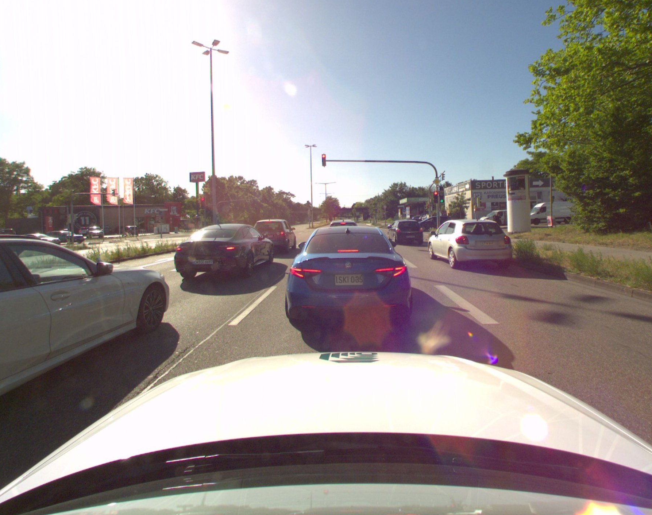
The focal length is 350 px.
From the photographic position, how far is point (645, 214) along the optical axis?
1267cm

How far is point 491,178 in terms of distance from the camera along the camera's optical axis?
52.5 m

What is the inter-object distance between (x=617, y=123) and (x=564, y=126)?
6.15 feet

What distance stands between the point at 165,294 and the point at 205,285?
10.3ft

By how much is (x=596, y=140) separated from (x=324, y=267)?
56.5ft

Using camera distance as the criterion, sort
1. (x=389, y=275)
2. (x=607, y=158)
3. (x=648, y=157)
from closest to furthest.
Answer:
(x=389, y=275) < (x=648, y=157) < (x=607, y=158)

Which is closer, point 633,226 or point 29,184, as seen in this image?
point 633,226

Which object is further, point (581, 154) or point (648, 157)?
point (581, 154)

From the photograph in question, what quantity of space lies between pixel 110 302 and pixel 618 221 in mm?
17256

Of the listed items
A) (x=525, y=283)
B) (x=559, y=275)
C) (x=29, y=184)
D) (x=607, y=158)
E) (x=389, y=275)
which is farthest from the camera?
(x=29, y=184)

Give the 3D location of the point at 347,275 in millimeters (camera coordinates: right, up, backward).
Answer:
(288, -217, -4627)

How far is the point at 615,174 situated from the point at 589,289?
8.72 m

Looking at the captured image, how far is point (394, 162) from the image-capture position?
78.7ft

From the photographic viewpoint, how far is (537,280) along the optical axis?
27.5 ft

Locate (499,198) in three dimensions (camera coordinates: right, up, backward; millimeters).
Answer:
(27080, 9087, -52881)

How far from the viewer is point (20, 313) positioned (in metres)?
3.13

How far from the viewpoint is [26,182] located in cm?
8096

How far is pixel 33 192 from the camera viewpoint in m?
82.2

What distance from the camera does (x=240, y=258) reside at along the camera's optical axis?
9014 mm

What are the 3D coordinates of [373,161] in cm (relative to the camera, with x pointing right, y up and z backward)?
(335, 665, -2404)

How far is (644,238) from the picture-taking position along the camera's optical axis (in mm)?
11687

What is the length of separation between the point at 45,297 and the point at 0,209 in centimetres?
9730

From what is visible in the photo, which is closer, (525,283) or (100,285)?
(100,285)
